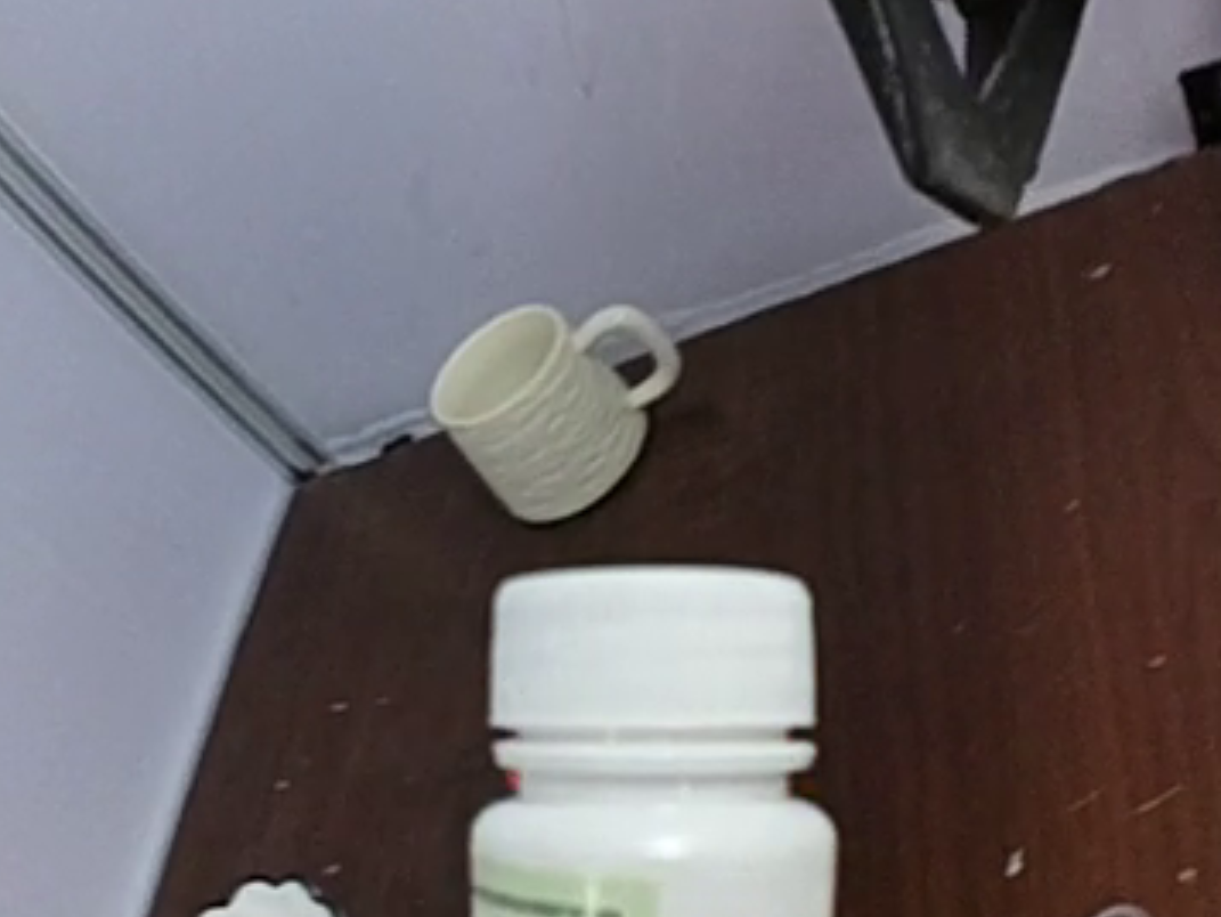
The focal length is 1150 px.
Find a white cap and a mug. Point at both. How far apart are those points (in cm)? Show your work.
White cap: at (607, 648), depth ~ 7.8 cm
Mug: at (538, 415), depth ~ 61.0 cm
Offset in the image plane ~ 5.6 cm
Depth offset = 61.0 - 7.8 = 53.2 cm
Straight-line distance = sqrt(offset in the image plane**2 + depth offset**2) = sqrt(5.6**2 + 53.2**2) = 53.5 cm
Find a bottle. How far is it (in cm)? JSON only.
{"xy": [651, 870], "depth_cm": 7.2}
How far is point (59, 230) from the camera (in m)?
0.75
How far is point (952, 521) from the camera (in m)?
0.51
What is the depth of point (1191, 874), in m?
0.34
